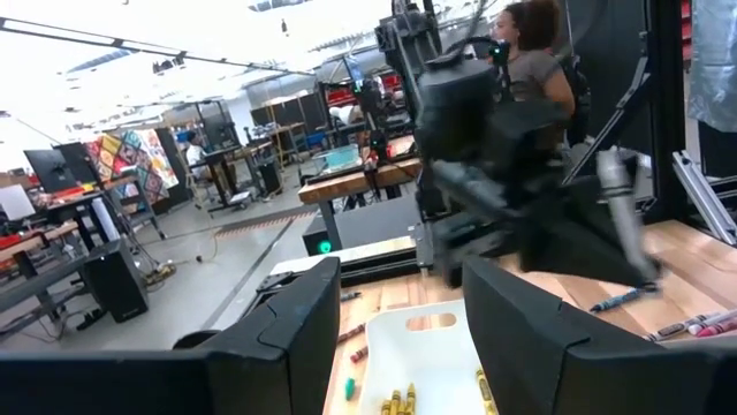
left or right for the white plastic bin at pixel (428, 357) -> The white plastic bin at pixel (428, 357)? right.
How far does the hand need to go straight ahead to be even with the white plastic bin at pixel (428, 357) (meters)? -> Approx. 0.245 meters.
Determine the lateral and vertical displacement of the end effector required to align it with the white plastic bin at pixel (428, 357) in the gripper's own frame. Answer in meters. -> You'd move 0.055 meters to the right and 0.247 meters down.
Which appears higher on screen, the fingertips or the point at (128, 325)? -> The fingertips are higher in the photo.
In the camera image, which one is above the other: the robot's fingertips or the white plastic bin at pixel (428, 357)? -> The robot's fingertips appear above the white plastic bin at pixel (428, 357) in the camera image.
